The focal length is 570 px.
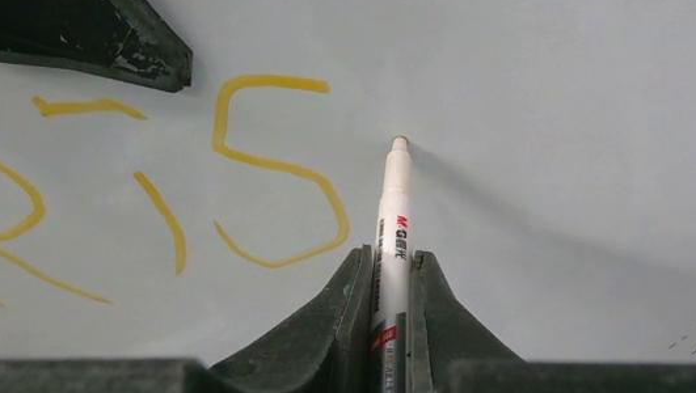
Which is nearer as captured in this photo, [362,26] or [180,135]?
[362,26]

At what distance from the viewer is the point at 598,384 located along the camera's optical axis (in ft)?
0.11

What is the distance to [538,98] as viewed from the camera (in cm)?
17.2

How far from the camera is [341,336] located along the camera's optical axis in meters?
0.09

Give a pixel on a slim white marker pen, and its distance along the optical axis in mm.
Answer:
(393, 194), 161 mm

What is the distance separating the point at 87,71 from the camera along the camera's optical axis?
16.7 centimetres

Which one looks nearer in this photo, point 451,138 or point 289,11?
point 289,11

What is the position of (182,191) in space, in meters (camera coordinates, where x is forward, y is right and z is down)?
(0.203, -0.056, -0.002)

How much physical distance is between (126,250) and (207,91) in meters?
0.08

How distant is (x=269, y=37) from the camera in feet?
0.54

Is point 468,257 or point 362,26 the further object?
point 468,257

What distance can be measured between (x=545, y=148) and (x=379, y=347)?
0.10 meters

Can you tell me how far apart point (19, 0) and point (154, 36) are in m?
0.03

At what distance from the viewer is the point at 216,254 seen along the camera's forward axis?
22.1 cm

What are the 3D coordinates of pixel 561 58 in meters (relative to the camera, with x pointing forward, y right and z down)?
(0.163, 0.064, -0.041)

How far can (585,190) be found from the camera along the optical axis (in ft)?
0.63

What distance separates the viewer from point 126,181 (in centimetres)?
20.1

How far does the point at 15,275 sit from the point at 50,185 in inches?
2.06
